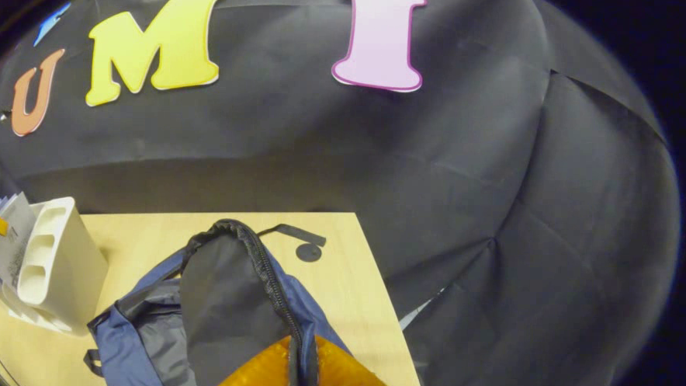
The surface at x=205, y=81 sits 41.0 centimetres from the camera.
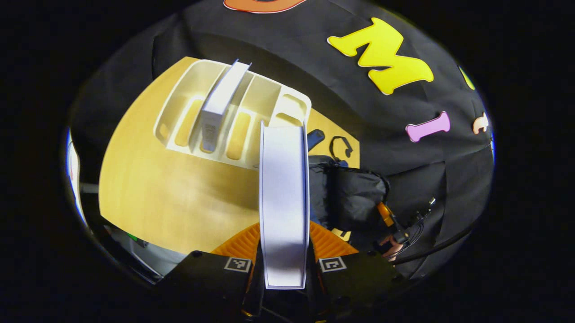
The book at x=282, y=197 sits 10.0 centimetres from the camera.
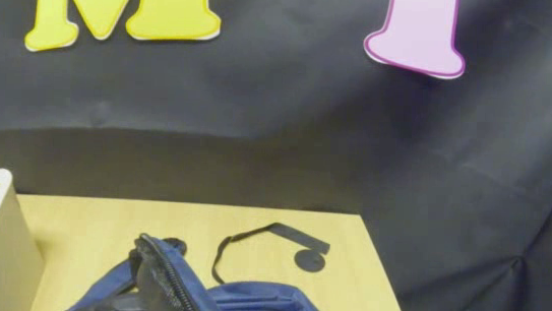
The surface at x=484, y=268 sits 65.7 centimetres from the camera.
